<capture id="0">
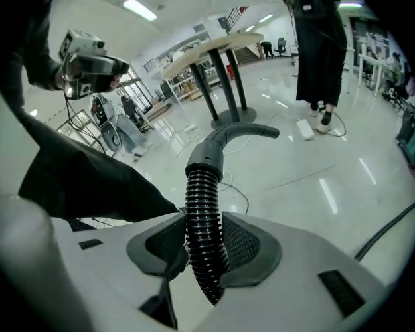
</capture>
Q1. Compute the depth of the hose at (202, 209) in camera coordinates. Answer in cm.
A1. 11 cm

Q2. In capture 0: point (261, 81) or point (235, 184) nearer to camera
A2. Point (235, 184)

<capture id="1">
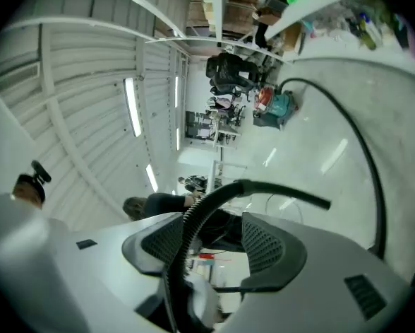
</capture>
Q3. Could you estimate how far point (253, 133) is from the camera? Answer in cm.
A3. 217 cm

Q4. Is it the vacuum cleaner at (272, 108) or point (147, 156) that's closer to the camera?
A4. The vacuum cleaner at (272, 108)

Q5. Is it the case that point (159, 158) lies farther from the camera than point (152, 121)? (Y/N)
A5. Y

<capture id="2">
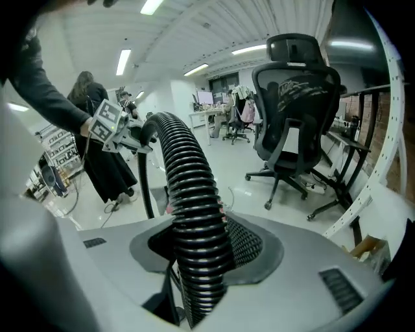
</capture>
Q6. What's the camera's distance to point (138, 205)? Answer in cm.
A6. 89 cm

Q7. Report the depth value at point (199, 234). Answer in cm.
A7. 7 cm

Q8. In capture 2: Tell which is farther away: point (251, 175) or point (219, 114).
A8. Point (219, 114)

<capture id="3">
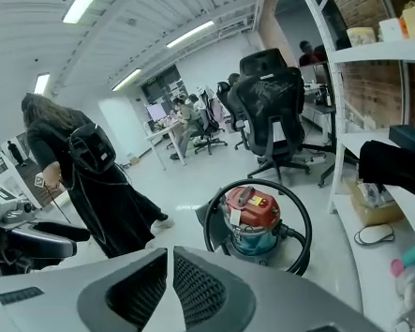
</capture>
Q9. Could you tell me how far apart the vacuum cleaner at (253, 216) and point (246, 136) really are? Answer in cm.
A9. 104 cm

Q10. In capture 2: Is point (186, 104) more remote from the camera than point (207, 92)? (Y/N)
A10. Y

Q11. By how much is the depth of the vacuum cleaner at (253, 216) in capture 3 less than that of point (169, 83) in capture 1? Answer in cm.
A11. 273 cm

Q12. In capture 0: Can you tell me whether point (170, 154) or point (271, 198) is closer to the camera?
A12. Point (271, 198)

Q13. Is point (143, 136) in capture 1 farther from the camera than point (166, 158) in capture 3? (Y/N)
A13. N

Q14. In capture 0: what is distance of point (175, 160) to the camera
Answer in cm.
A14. 114 cm

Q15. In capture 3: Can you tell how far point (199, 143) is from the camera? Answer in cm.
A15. 320 cm

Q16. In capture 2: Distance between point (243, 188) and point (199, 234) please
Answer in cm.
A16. 100 cm

